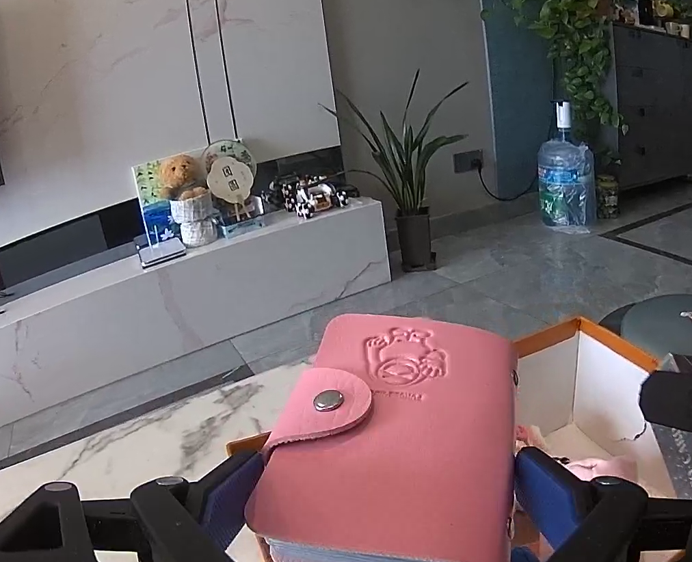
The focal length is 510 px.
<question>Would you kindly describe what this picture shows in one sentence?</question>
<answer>A gripper with two jaws holds a pink snap-button wallet above an open box on a marble-patterned table, with a low white bench, potted plants and a large water bottle in the room behind.</answer>
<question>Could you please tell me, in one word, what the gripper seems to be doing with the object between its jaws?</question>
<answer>Holding</answer>
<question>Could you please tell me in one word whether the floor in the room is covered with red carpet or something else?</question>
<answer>Tiles</answer>
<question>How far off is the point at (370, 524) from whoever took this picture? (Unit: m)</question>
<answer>0.12 meters</answer>
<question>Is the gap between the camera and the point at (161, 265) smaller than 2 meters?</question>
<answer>yes</answer>
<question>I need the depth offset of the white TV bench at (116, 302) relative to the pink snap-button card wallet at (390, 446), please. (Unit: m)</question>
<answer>1.31 meters</answer>
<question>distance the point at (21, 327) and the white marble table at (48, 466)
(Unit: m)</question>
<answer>1.04 meters</answer>
